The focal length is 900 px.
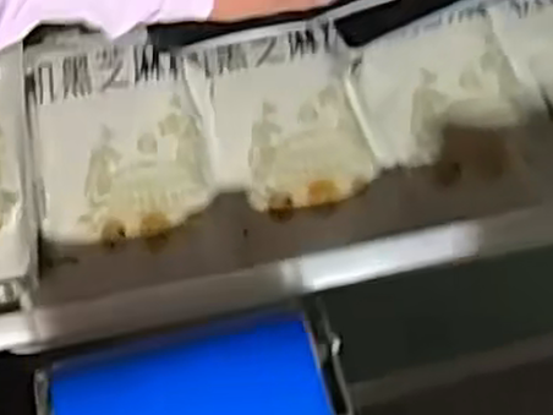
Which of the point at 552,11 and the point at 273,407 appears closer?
the point at 273,407

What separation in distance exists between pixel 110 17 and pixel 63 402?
20.1 centimetres

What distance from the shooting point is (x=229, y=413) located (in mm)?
467

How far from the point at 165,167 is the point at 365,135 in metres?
0.135

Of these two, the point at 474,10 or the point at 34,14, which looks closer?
the point at 34,14

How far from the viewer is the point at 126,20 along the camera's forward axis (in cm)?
46.7

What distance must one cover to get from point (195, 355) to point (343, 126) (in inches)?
8.12

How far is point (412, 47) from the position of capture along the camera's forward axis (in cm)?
61.3

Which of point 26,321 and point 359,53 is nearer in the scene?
point 26,321

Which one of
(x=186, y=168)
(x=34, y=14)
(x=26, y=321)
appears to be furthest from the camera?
(x=186, y=168)

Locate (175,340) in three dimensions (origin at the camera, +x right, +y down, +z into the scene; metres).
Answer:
(-0.053, 0.069, 0.470)

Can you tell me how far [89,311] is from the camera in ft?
1.712

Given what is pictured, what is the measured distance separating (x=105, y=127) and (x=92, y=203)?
55 millimetres

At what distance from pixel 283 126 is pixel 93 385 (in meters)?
0.218

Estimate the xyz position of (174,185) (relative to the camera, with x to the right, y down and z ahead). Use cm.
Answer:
(-6.5, -1.4, 56.8)

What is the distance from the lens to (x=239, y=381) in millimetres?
471

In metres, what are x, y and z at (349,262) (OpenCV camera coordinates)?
(0.042, 0.032, 0.537)

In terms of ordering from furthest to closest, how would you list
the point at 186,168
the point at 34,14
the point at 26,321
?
1. the point at 186,168
2. the point at 26,321
3. the point at 34,14

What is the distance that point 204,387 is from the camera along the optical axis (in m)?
0.469

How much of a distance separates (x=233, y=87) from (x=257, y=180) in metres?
0.066

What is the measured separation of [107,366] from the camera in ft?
1.530

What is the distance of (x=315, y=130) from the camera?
0.603m

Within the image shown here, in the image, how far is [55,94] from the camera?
0.586 meters
